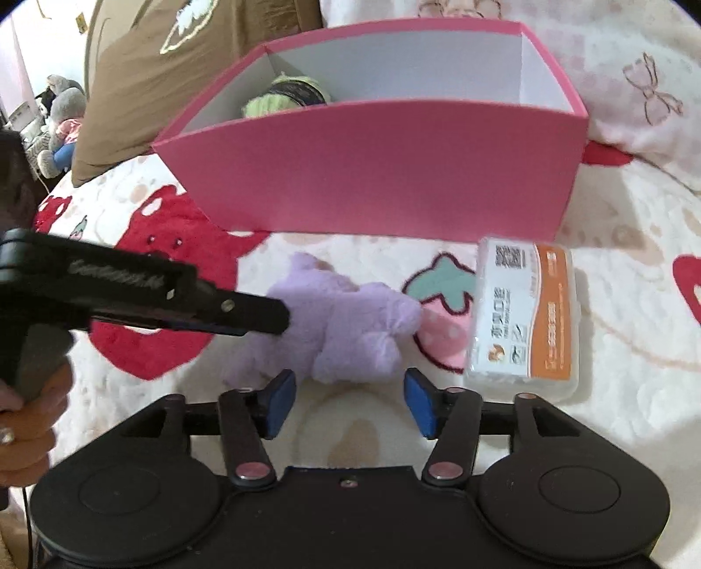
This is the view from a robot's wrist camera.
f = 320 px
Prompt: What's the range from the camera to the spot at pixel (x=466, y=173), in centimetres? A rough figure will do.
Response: 16 centimetres or so.

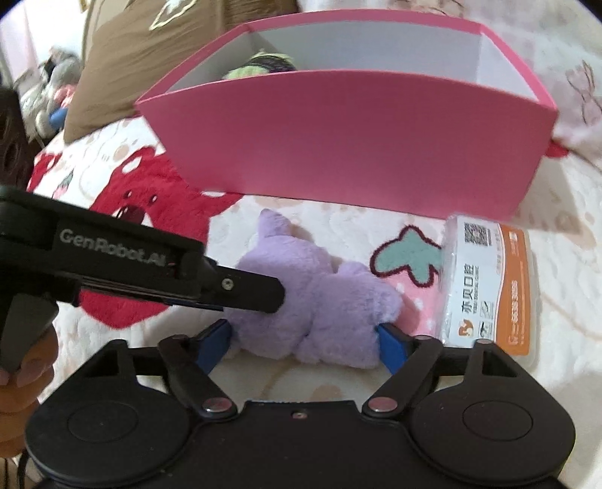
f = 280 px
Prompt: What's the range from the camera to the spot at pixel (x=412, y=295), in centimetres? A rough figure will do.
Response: 16 centimetres or so.

